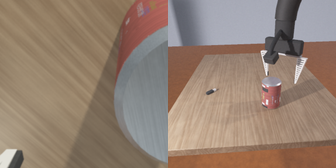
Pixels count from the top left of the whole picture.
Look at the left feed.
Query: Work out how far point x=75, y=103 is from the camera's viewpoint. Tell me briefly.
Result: Its depth is about 24.9 cm.
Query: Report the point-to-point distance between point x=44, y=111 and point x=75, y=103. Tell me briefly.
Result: That's roughly 2.9 cm.
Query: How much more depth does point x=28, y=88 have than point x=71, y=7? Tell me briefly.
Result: My estimate is 3.5 cm.
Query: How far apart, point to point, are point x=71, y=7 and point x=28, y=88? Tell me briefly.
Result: They're about 8.0 cm apart.
